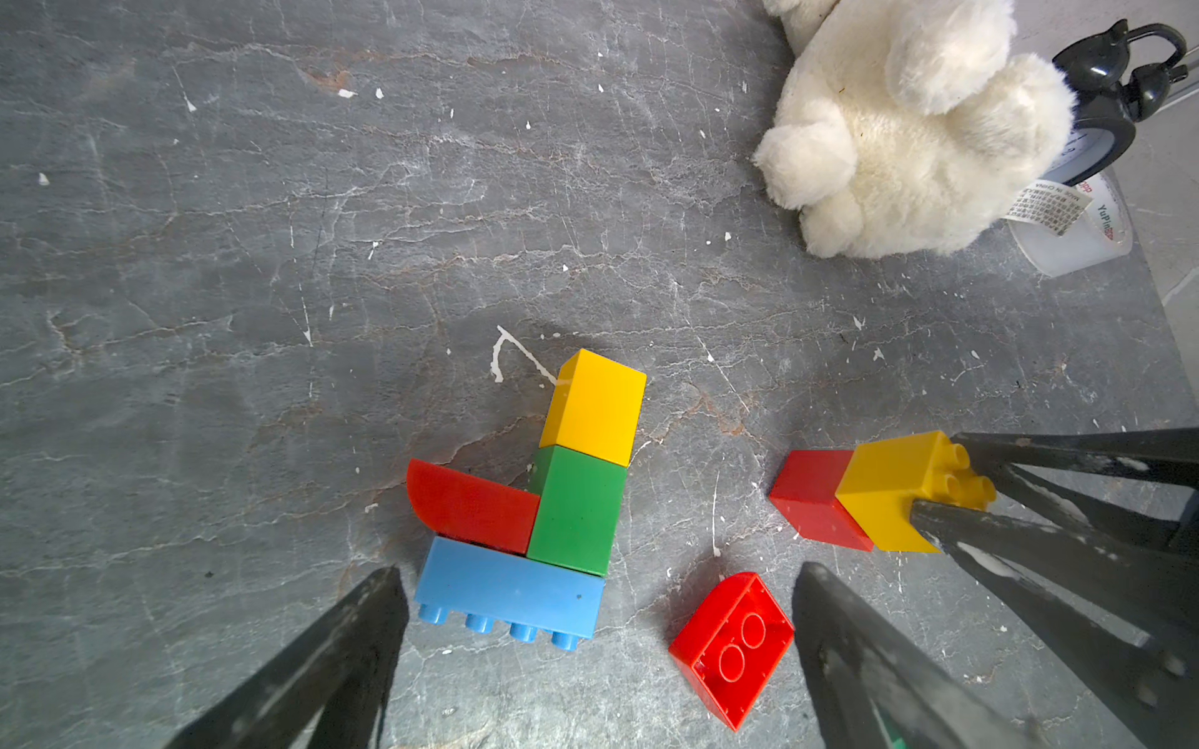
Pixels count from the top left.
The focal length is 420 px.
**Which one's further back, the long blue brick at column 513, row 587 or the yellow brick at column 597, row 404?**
the yellow brick

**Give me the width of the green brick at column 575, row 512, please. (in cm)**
approx. 3.1 cm

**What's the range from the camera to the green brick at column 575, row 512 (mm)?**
approx. 159 mm

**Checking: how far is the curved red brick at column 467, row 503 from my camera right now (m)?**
approx. 0.146 m

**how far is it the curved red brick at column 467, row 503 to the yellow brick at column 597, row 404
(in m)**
approx. 0.060 m

